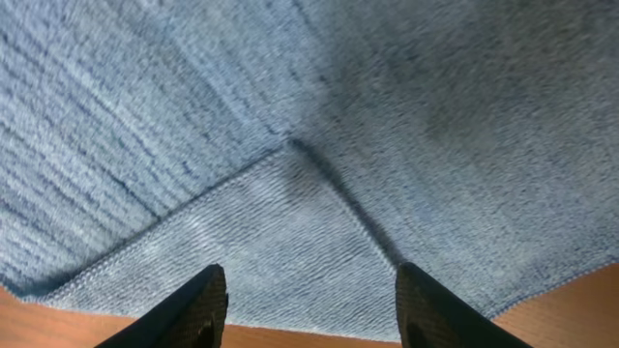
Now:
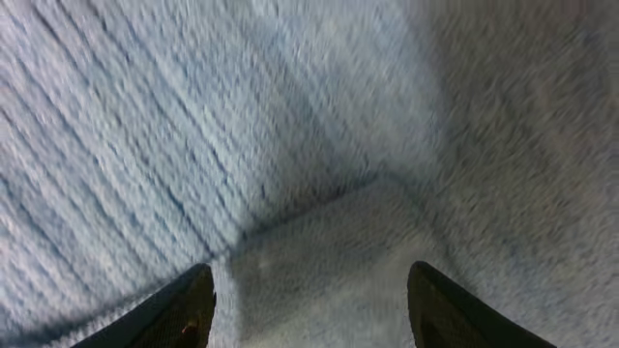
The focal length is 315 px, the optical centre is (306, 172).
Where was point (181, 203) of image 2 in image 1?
[123, 182]
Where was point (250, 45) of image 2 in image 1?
[143, 41]
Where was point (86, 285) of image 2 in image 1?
[68, 248]
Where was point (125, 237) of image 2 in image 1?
[86, 211]
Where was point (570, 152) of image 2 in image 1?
[462, 104]
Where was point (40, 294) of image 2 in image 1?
[37, 257]
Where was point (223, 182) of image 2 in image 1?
[152, 163]
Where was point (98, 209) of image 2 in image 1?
[57, 194]
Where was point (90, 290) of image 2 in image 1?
[73, 251]
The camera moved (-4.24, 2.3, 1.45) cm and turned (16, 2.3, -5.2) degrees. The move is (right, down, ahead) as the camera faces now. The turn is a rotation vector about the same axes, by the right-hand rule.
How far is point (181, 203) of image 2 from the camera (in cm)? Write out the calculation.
Match in image 1: (123, 182)
Lens distortion: small
Without the rotation = (123, 182) rotated by (-16, -2.3, 5.2) degrees = (93, 256)
Shift in x = 93 − 181 = -88 px
Pixels from centre = 93 − 306 = -213 px
Depth = (focal length × move right − pixels from centre × move ahead) ÷ shift = (315 × (-4.24) − (-213) × 1.45) ÷ (-88) = (-1335.6 − (-308.85)) ÷ (-88) = -1026.75 ÷ (-88) = 11.7 cm
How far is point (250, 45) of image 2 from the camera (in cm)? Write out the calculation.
Match in image 1: (143, 41)
Lens distortion: small
Without the rotation = (143, 41) rotated by (-16, -2.3, 5.2) degrees = (148, 120)
Shift in x = 148 − 250 = -102 px
Pixels from centre = 148 − 306 = -158 px
Depth = (focal length × move right − pixels from centre × move ahead) ÷ shift = (315 × (-4.24) − (-158) × 1.45) ÷ (-102) = (-1335.6 − (-229.1)) ÷ (-102) = -1106.5 ÷ (-102) = 10.8 cm
